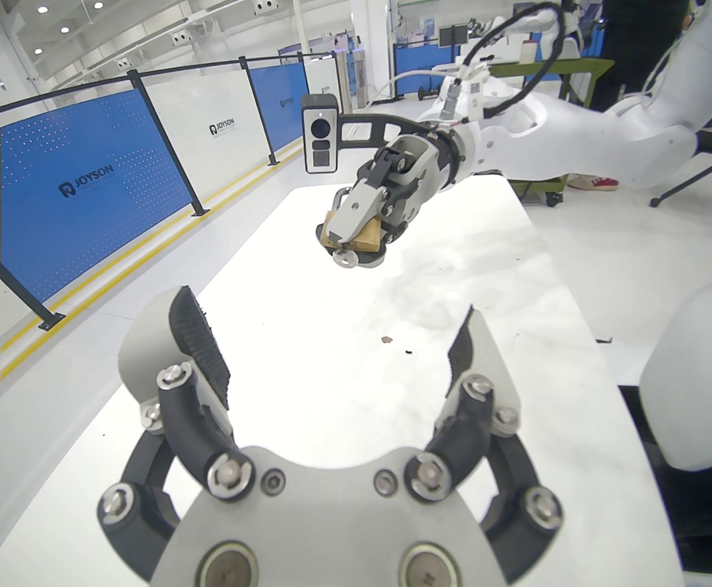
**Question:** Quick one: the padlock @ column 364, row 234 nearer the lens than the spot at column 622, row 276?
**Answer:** Yep

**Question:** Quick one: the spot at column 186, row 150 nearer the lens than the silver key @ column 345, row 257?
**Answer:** Nope

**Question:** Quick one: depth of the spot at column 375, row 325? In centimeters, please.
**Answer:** I'd estimate 36.8 centimeters.

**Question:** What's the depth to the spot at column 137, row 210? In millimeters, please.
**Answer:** 2009 millimeters.

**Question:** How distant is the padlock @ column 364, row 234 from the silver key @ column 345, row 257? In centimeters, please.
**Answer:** The distance is about 2.2 centimeters.

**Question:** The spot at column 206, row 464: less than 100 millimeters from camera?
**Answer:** Yep

